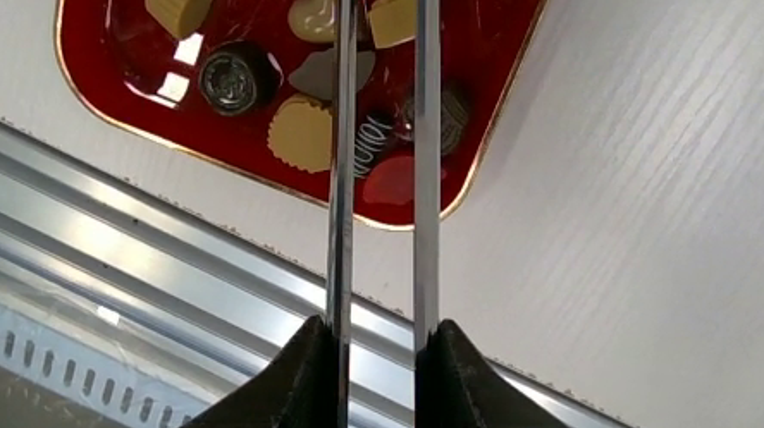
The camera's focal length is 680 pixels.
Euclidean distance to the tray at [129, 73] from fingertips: 182 mm
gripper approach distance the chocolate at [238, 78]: 129 mm
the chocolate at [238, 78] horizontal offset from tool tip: 56 mm to the left
